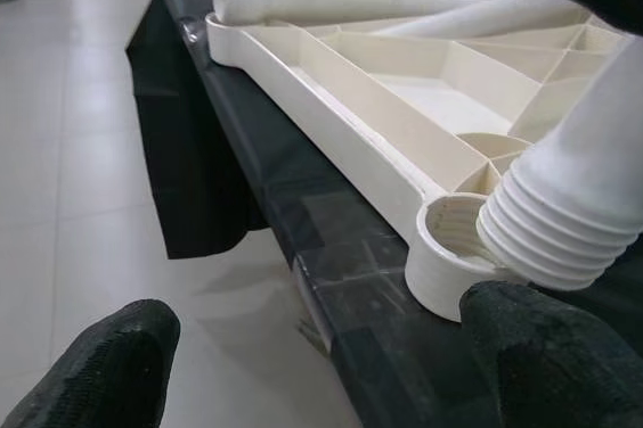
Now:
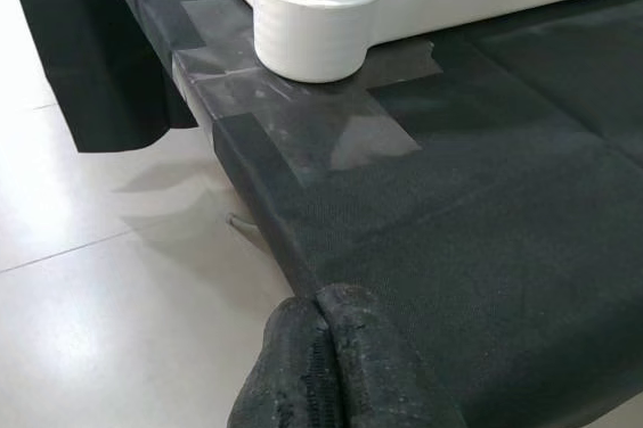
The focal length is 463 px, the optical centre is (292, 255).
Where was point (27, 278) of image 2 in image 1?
hidden
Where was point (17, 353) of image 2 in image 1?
out of view
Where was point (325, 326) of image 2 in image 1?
on the gripper
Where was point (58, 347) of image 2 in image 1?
out of view
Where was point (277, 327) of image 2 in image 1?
on the gripper
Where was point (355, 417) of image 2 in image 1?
on the gripper
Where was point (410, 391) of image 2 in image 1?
on the gripper
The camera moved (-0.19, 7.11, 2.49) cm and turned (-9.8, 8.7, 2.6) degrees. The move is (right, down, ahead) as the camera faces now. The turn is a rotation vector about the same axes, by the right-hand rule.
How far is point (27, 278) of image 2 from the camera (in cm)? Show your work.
Same point in image 1: hidden, so can't triangulate
Depth by eye ≈ 106.5 cm
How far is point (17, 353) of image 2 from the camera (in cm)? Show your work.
Same point in image 1: out of view, so can't triangulate
Depth by eye ≈ 94.8 cm
